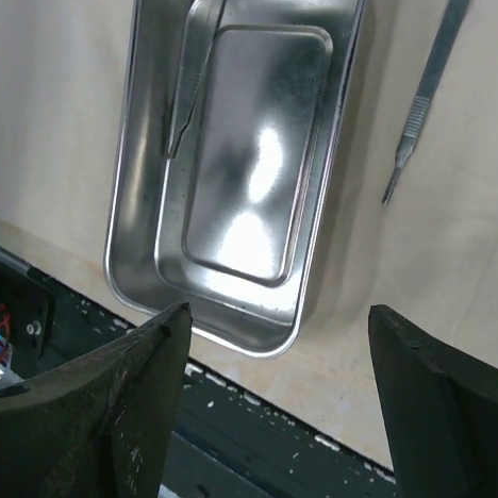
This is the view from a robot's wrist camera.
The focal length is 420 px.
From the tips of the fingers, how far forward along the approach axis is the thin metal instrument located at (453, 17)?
17.0 centimetres
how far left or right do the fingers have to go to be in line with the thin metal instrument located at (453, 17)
right by 9.5 centimetres
